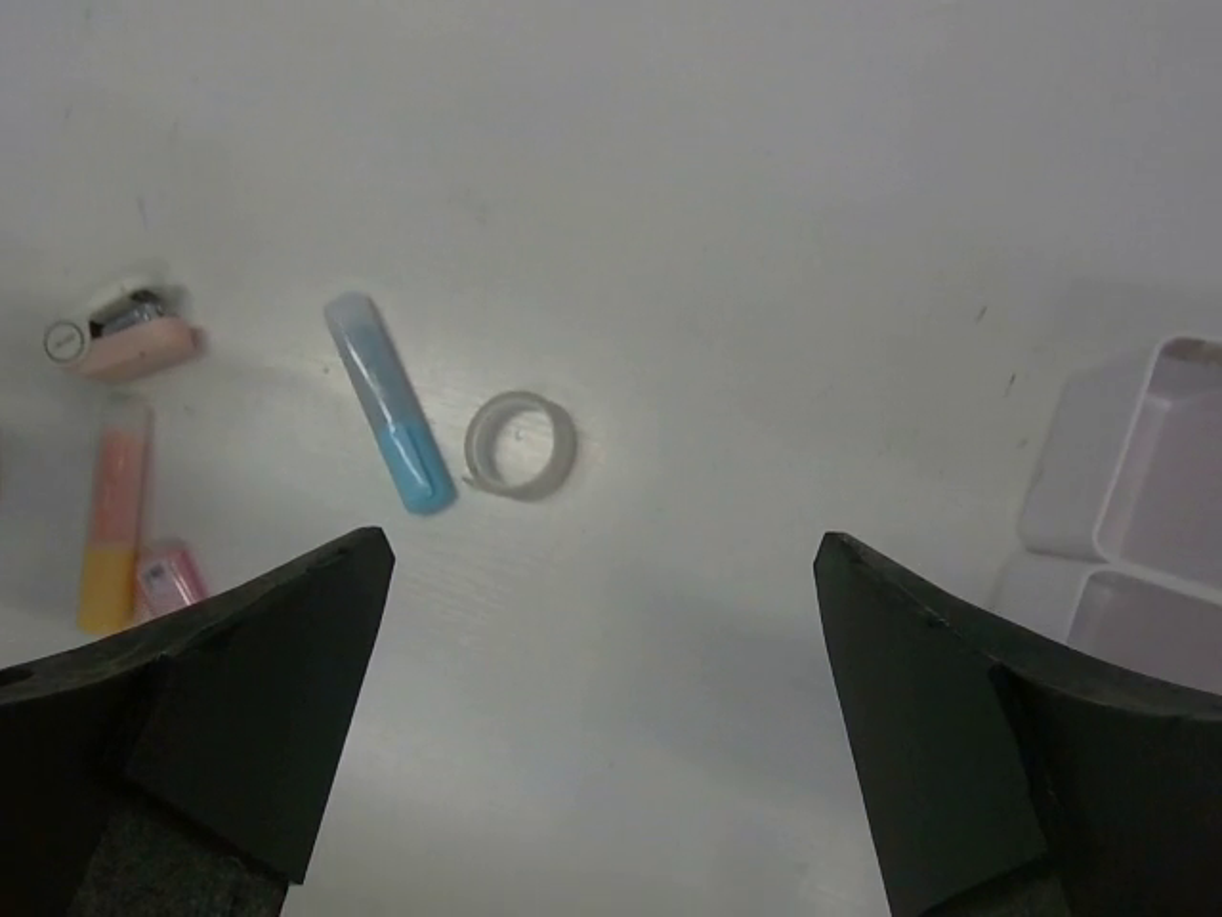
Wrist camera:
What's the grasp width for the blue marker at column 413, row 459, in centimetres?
About 2.5 centimetres.
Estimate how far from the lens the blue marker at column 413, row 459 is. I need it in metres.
About 0.365 metres.
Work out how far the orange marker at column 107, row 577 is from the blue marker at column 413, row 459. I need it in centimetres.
About 16.8 centimetres.
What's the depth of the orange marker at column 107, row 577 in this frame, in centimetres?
About 37.3 centimetres.
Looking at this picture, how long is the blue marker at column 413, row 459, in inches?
About 4.8 inches.
